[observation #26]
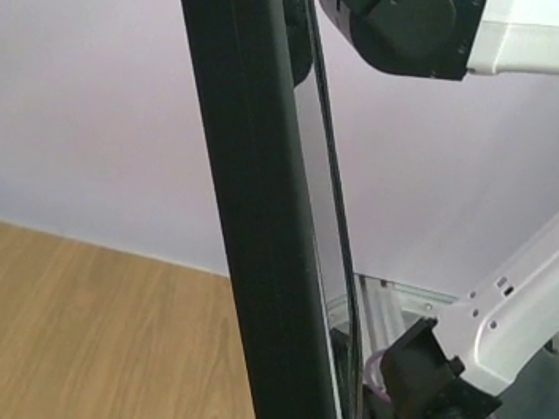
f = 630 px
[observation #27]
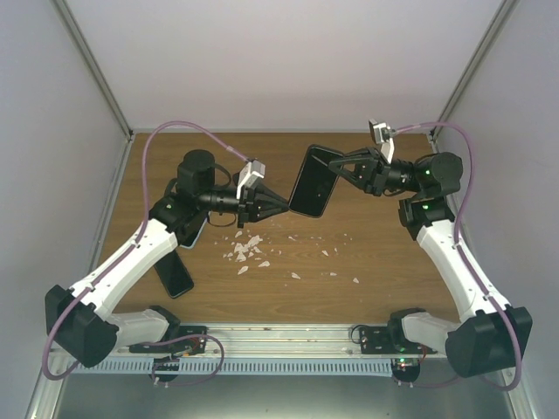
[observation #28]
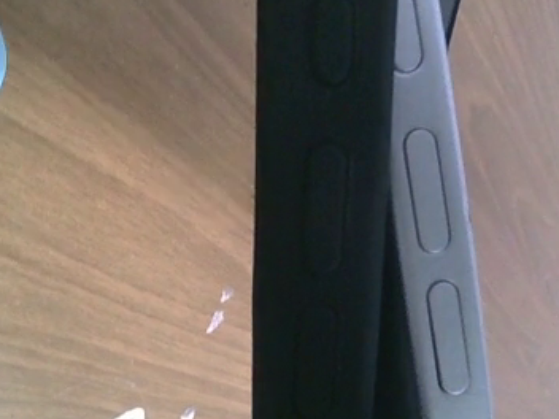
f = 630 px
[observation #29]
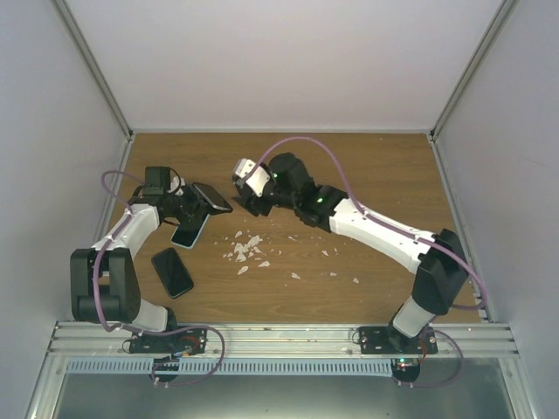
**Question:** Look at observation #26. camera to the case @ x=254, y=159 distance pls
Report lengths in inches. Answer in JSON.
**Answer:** {"estimate_in": 3.3}

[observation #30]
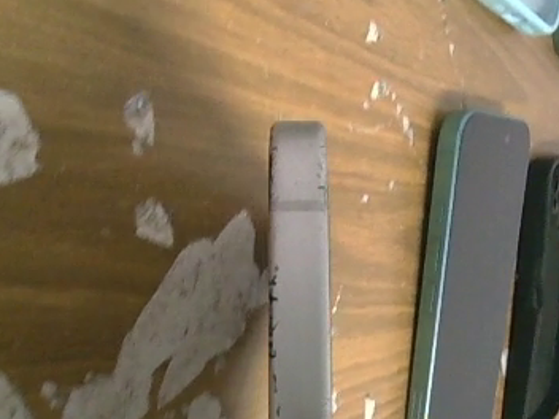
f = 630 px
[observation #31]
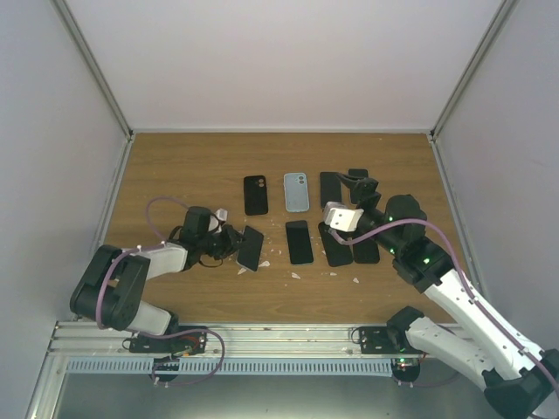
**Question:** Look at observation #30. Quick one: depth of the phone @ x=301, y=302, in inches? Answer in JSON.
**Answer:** {"estimate_in": 3.2}

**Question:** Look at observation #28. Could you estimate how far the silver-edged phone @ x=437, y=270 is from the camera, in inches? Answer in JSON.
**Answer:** {"estimate_in": 2.5}

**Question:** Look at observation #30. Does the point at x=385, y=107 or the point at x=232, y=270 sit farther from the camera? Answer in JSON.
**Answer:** {"estimate": "point at x=385, y=107"}

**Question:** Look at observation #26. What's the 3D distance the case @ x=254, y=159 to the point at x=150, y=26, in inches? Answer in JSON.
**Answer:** {"estimate_in": 24.4}

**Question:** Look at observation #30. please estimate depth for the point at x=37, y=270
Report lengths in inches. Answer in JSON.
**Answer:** {"estimate_in": 3.8}

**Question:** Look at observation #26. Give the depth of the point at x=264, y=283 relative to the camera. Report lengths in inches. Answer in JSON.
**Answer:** {"estimate_in": 3.3}

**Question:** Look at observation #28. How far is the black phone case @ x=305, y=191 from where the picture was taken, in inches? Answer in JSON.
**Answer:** {"estimate_in": 2.1}

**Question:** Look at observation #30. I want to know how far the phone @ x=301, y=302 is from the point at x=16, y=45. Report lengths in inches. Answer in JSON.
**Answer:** {"estimate_in": 2.2}

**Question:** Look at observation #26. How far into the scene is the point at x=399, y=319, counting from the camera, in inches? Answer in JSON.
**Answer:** {"estimate_in": 29.3}

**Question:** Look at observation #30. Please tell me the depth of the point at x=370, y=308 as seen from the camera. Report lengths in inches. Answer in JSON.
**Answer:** {"estimate_in": 7.2}

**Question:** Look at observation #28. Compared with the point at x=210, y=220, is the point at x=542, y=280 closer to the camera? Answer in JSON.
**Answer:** {"estimate": false}

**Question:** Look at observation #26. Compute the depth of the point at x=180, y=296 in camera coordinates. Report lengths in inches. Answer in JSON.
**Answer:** {"estimate_in": 26.4}

